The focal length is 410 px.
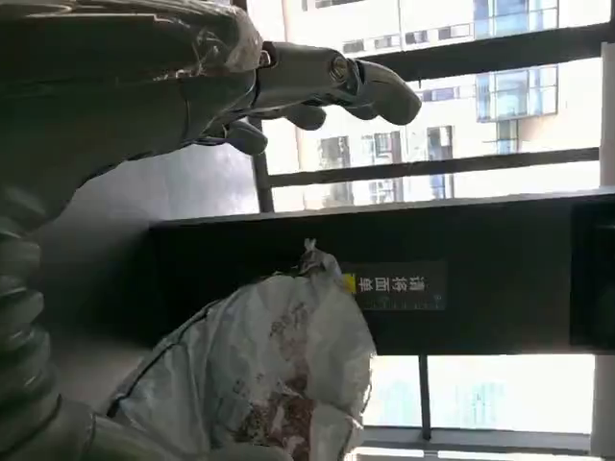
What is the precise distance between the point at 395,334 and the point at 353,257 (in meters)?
0.09

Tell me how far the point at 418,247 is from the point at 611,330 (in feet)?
0.60

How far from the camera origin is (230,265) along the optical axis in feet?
1.39

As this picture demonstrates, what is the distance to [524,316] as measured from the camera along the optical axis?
365 millimetres

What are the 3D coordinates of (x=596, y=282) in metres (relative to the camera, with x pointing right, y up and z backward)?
(0.252, -0.046, -0.346)

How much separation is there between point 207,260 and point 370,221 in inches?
6.83

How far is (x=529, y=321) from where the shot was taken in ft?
1.20

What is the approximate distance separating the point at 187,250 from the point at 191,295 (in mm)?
49

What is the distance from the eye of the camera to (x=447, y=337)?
385 millimetres

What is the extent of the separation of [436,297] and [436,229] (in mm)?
64

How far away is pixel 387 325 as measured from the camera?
396 millimetres

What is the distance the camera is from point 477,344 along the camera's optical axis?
380mm

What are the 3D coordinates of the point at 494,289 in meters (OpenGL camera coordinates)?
(0.170, -0.054, -0.367)

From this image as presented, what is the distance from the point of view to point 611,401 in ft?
6.65

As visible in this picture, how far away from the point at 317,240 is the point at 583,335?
25.6 centimetres

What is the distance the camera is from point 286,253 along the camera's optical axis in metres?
0.41

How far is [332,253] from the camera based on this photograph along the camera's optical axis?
0.40 meters

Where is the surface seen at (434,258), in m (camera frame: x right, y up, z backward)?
(0.117, -0.026, -0.375)
